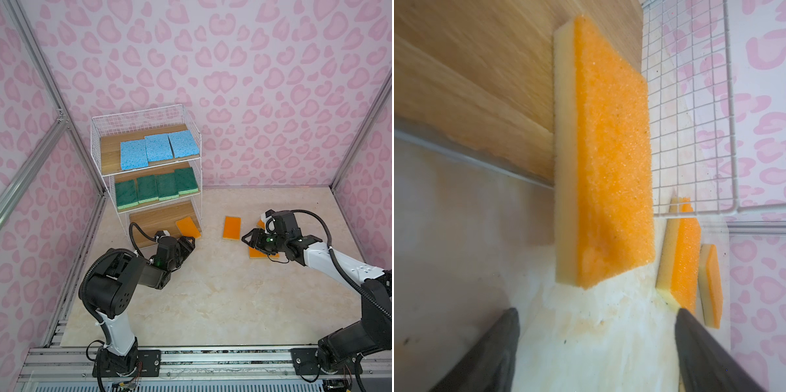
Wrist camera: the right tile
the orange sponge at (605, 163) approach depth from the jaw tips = 4 centimetres
